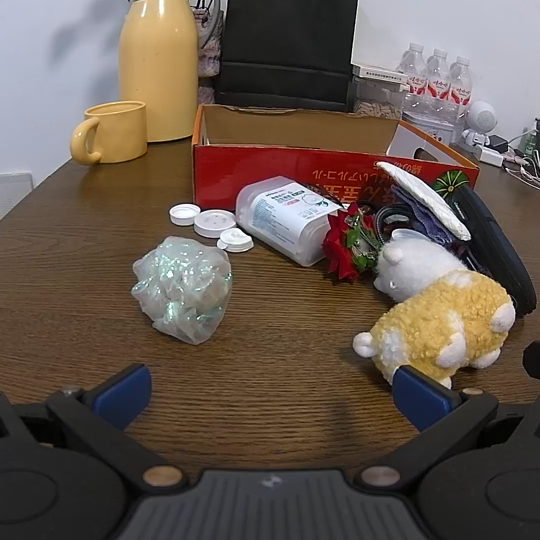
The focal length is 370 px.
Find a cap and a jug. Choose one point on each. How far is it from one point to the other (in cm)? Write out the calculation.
Cap: pixel (210, 223), depth ~ 33.5 cm
Jug: pixel (160, 45), depth ~ 46.8 cm
Offset in the image plane ~ 33.1 cm
Depth offset = 46.8 - 33.5 = 13.3 cm
Straight-line distance = sqrt(offset in the image plane**2 + depth offset**2) = sqrt(33.1**2 + 13.3**2) = 35.7 cm
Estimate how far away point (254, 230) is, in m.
0.319
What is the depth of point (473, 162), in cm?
68.8
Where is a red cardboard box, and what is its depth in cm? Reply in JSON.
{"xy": [331, 139], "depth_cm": 56.0}
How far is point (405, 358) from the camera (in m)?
0.187
